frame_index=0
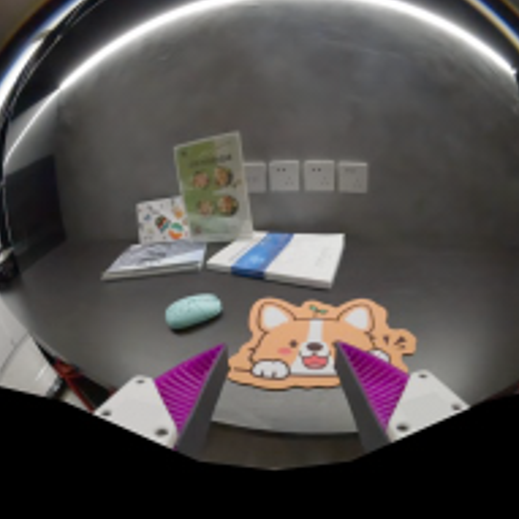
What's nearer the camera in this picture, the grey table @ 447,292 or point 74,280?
The grey table @ 447,292
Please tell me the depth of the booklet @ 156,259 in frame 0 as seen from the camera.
63.4 centimeters
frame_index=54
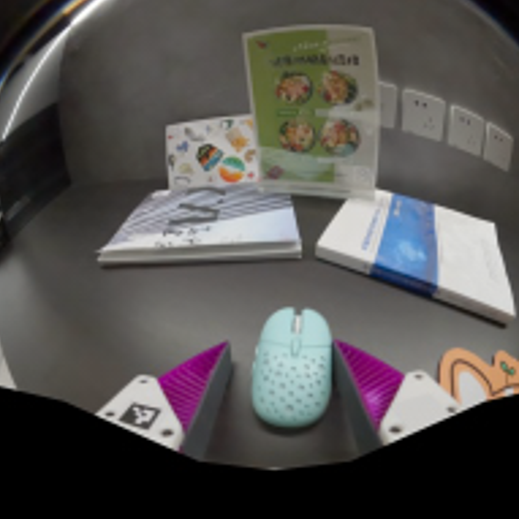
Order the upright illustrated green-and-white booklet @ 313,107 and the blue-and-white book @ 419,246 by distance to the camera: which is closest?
The blue-and-white book
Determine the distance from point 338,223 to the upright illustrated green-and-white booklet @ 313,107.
19.4 centimeters
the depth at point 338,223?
31.3 centimeters
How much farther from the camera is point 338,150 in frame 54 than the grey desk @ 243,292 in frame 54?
8.5 centimeters
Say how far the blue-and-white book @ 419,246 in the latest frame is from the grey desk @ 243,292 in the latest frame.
23.7 centimeters
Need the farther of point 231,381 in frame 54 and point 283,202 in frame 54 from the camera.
Point 283,202 in frame 54
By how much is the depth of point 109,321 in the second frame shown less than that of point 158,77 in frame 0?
36.5 centimeters
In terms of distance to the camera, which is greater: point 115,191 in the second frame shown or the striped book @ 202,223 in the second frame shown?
Point 115,191 in the second frame shown
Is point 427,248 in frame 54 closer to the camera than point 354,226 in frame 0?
Yes
